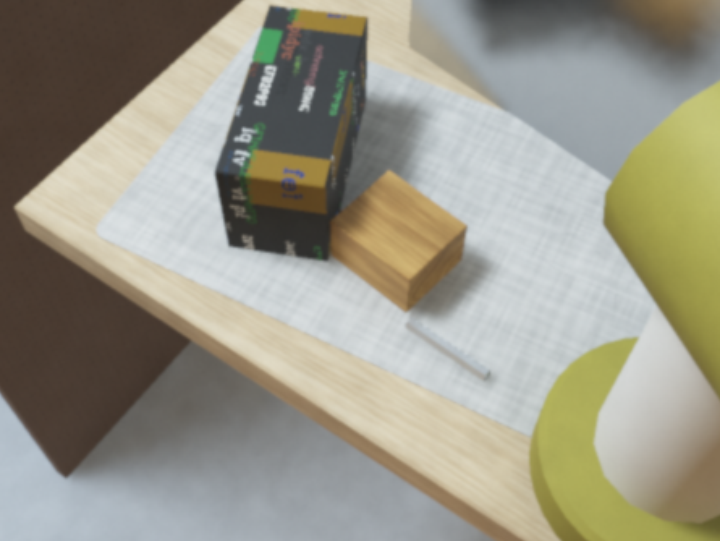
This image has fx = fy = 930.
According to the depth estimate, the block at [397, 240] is 53 cm from the camera.
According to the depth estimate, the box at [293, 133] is 52 cm from the camera.
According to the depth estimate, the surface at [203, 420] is 140 cm from the camera.
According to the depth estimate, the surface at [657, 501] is 43 cm from the camera.
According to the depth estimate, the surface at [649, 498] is 43 cm from the camera.
